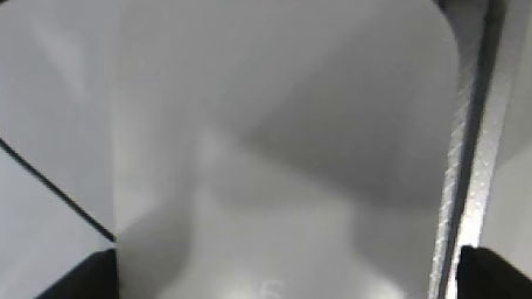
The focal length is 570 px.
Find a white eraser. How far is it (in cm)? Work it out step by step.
Location: (280, 140)
Edge pixels: (116, 217), (435, 217)
Size in the image = 435 − 116 = 319 px
True size ≈ 6.0 cm
Distance from the camera = focal length × true size ÷ size in the image = 570 × 6.0 ÷ 319 = 10.7 cm
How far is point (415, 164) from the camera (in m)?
0.102
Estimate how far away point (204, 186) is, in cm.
10.5
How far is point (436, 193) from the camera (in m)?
0.103
